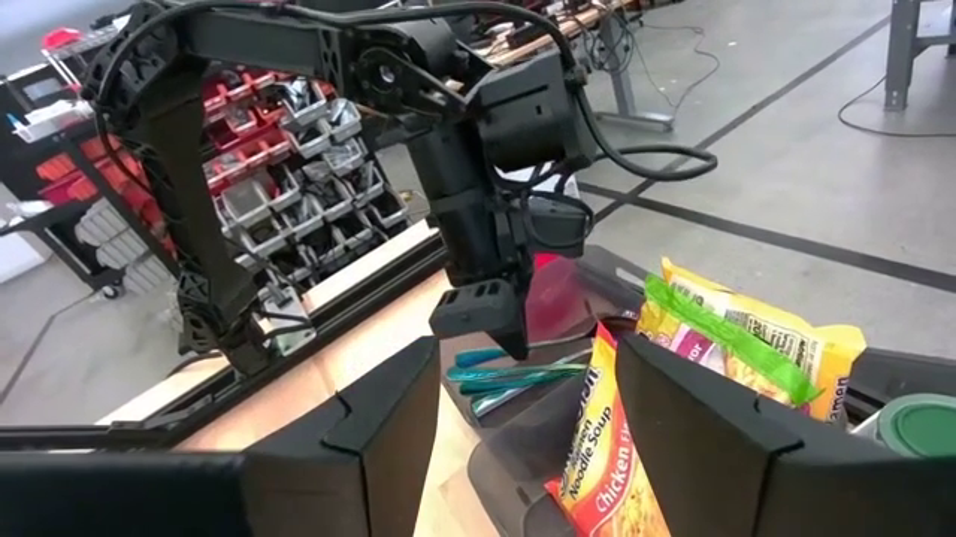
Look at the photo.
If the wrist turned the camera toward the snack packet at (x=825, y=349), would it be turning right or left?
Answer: Right
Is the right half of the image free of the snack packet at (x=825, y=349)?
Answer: No
